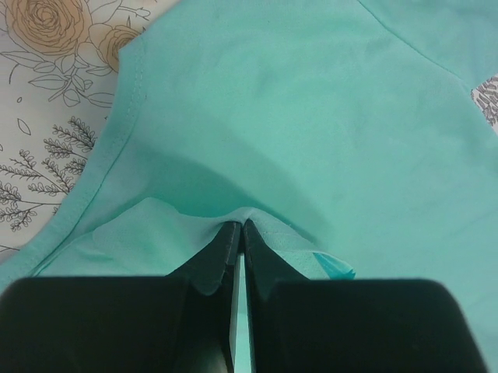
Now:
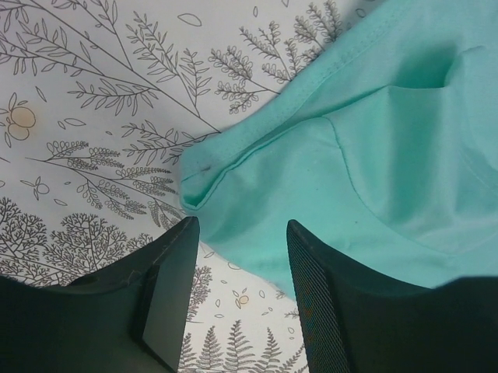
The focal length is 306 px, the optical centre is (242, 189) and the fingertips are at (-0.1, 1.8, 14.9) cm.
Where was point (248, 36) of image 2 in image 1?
[2, 167]
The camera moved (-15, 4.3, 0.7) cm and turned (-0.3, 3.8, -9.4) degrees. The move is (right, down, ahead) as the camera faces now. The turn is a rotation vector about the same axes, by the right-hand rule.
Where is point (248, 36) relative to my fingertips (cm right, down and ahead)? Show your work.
In image 1: (2, 167)
Lens distortion: small
With the camera's turn undone = (2, 167) rotated by (0.3, -3.8, 9.4) degrees = (-25, 121)
Shift in x = -25 - 248 = -273 px
Pixels from centre = -25 - 242 = -267 px
Depth = (focal length * move right - pixels from centre * move ahead) / shift = (306 * (-15) - (-267) * 0.7) / (-273) = (-4590 - (-186.9)) / (-273) = -4403.1 / (-273) = 16.1 cm
Right of the camera = (x - centre x) * depth / focal length = (248 - 242) * 16.1 / 306 = 0.3 cm
Down from the camera = (y - centre y) * depth / focal length = (36 - 189) * 16.1 / 306 = -8.1 cm
From the fingertips = (right, down, depth) - fingertips = (0.3, -8.1, 16.1) - (-0.1, 1.8, 14.9) = (0.4, -9.9, 1.2) cm
Would closing now pinch that exact spot? no
